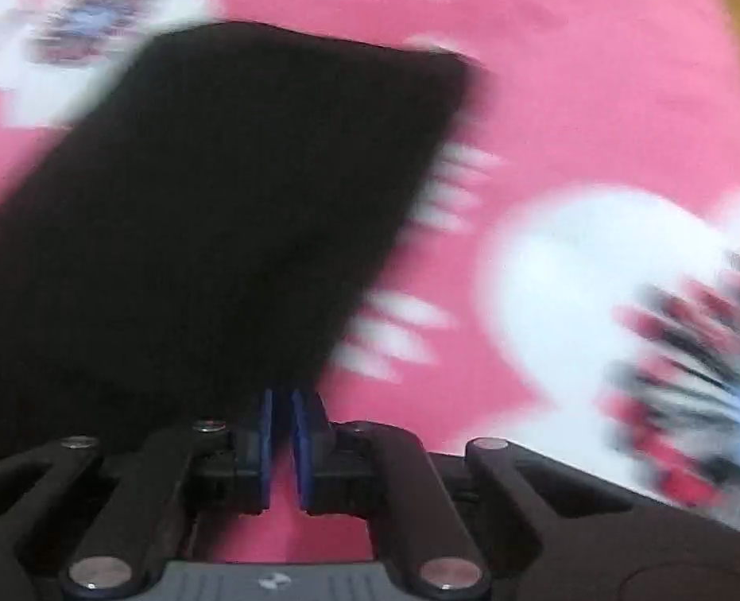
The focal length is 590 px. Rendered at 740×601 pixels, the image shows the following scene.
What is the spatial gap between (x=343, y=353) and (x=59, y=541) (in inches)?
6.68

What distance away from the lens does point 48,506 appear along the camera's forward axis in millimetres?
64

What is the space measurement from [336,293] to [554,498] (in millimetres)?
168

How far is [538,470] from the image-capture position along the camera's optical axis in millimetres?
85

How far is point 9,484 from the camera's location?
0.227 ft

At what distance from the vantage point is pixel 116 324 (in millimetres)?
255

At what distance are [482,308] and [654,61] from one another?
200 mm

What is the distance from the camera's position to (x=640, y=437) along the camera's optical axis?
20.1 centimetres

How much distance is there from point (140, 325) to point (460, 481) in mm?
203

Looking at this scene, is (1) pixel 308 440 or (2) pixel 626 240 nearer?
(1) pixel 308 440

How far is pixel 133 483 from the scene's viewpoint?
0.240ft

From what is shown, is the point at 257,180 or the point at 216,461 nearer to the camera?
the point at 216,461

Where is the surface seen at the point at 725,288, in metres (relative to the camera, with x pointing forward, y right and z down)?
(0.225, 0.155, -0.003)

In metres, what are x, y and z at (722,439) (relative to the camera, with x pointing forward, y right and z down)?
(0.194, 0.136, 0.053)

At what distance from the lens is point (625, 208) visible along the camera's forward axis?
25.4 cm

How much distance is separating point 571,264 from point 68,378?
0.749 feet

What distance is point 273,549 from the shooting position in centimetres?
19.6

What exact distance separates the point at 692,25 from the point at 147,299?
367 mm

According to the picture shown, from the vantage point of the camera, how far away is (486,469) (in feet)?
0.276

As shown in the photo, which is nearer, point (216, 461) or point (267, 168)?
point (216, 461)

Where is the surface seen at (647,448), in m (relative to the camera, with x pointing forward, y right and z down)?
(0.198, 0.103, 0.054)
